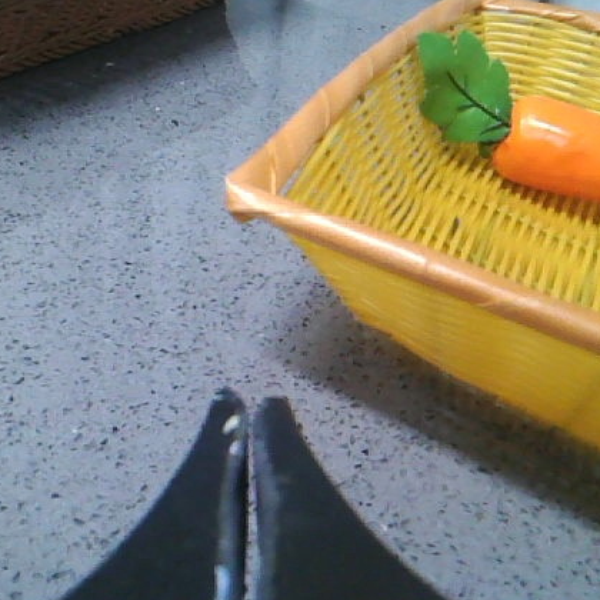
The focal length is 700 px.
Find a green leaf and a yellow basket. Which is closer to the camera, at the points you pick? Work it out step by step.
Green leaf: pixel (467, 90), depth ≈ 33.5 cm
Yellow basket: pixel (553, 302), depth ≈ 16.8 cm
Depths: 16.8 < 33.5
Closer to the camera: yellow basket
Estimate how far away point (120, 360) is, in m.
0.23
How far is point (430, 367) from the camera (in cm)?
24.3
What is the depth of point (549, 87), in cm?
39.0
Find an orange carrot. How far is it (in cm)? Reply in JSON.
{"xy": [560, 147], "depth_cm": 31.4}
